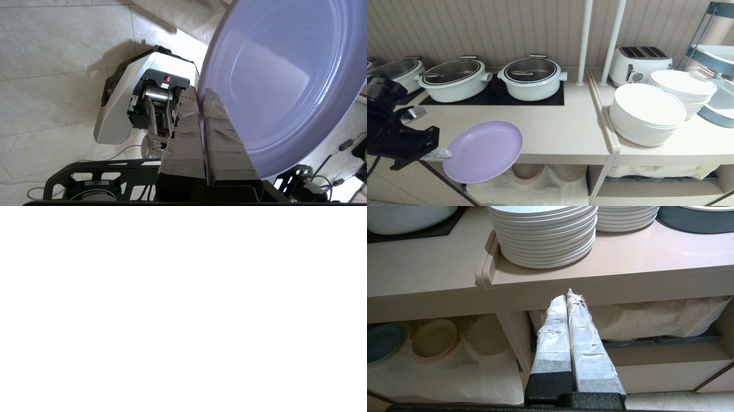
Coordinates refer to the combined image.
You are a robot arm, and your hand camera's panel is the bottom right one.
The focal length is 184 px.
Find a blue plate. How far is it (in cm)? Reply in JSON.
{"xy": [381, 343], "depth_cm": 83.8}
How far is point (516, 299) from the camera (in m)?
0.428
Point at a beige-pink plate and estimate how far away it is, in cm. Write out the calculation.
Position in the image: (434, 337)
Endpoints: (412, 344), (457, 332)
Size in the image = √((457 - 412)² + (344 - 332)²) = 47 px
Actual size ≈ 20.0 cm
Depth = focal length × actual size / size in the image = 184 × 20.0 / 47 = 78.3 cm
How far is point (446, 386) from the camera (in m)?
0.749
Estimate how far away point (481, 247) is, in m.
0.500
